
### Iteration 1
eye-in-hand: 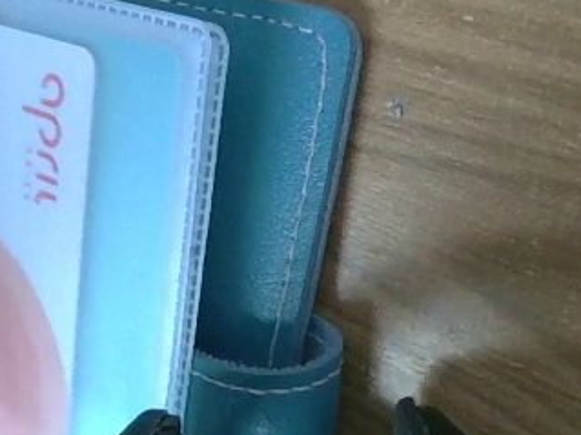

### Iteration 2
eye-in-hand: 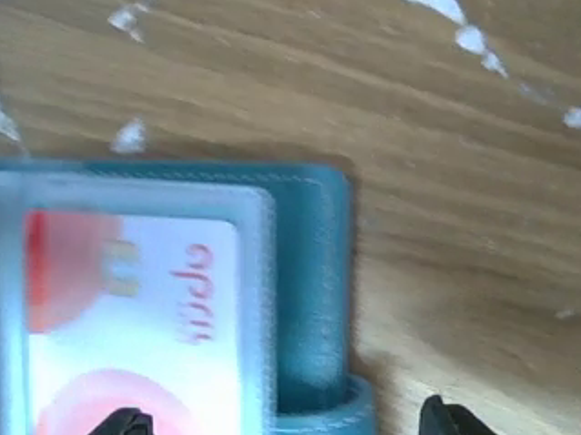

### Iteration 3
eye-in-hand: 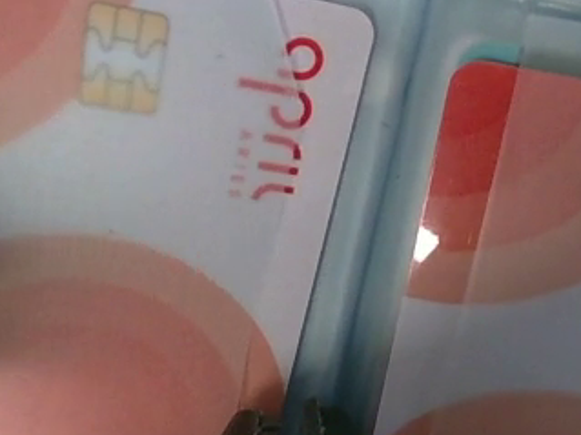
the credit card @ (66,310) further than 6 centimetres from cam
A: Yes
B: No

A: Yes

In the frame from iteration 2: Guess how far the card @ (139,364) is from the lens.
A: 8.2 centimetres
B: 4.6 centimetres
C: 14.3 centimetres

C: 14.3 centimetres

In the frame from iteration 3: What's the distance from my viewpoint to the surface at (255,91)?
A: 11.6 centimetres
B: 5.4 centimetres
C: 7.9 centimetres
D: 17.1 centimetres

C: 7.9 centimetres

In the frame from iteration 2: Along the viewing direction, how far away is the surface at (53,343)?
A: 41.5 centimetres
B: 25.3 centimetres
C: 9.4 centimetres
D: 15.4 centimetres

D: 15.4 centimetres

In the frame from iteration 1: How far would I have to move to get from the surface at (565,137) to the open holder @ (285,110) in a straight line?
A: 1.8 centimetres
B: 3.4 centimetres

B: 3.4 centimetres

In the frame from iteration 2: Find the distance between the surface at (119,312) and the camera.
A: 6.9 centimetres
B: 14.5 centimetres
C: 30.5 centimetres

B: 14.5 centimetres

